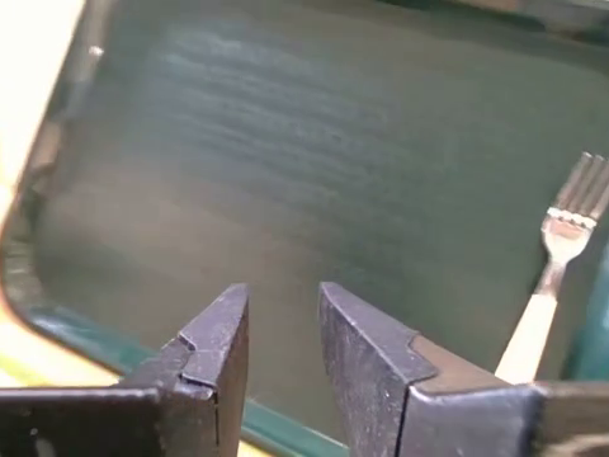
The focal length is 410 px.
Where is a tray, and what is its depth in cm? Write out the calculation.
Position in the image: (310, 141)
Edge pixels: (92, 72), (531, 290)
Span in the image = sqrt((531 - 92)^2 + (290 - 72)^2) = 490 px
True span: about 38.6 cm
Distance from the camera = focal length * true span / span in the image = 410 * 38.6 / 490 = 32.3 cm
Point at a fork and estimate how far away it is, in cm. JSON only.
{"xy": [575, 211], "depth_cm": 26.6}
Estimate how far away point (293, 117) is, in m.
0.32
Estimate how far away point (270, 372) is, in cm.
30.8
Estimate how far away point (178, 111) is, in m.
0.34
